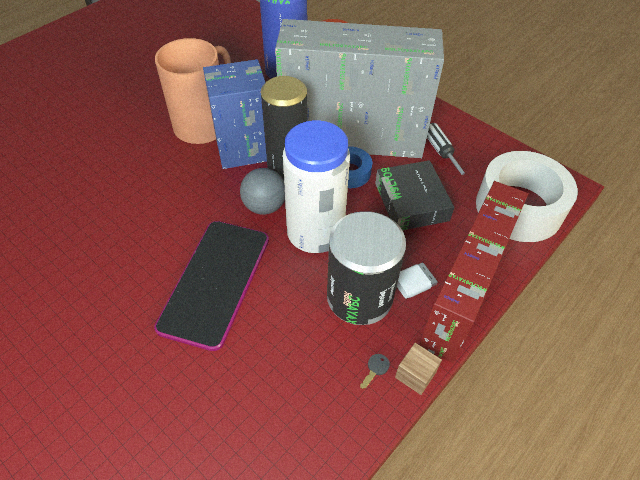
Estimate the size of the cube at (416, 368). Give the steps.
True size ≈ 3.9 cm
Edge pixels: (407, 384), (428, 351)
Apparent size = sqrt((428 - 407)^2 + (384 - 351)^2) = 39 px
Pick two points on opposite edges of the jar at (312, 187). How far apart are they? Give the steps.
True size ≈ 6.6 cm
Edge pixels: (284, 187), (347, 187)
Apparent size = 347 - 284 = 63 px
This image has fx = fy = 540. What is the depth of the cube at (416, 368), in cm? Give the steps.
Depth = focal length * true size / apparent size = 540 * 3.9 / 39 = 54.0 cm
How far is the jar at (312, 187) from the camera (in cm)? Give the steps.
Depth = focal length * true size / apparent size = 540 * 6.6 / 63 = 56.6 cm
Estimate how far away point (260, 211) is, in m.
0.652
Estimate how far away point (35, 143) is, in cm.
75.0
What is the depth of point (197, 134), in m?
0.741
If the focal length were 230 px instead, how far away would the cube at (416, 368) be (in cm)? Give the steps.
Depth = focal length * true size / apparent size = 230 * 3.9 / 39 = 23.0 cm
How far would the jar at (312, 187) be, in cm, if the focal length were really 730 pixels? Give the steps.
Depth = focal length * true size / apparent size = 730 * 6.6 / 63 = 76.5 cm
